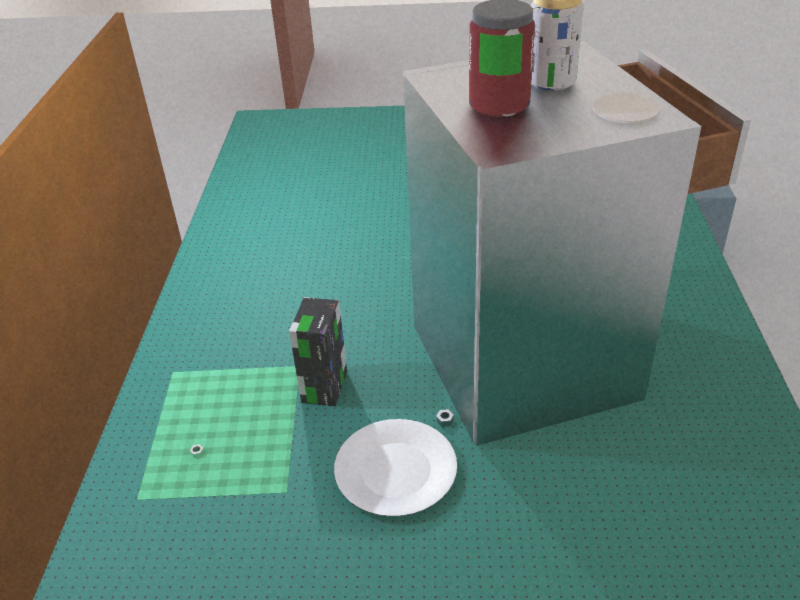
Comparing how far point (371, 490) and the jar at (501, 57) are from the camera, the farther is point (371, 490).
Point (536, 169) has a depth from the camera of 1.03 m.
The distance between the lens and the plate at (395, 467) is 1.30 m.
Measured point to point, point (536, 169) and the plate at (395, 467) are 0.54 m apart.
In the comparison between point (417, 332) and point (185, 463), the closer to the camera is point (185, 463).
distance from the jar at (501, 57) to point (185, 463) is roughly 0.81 m
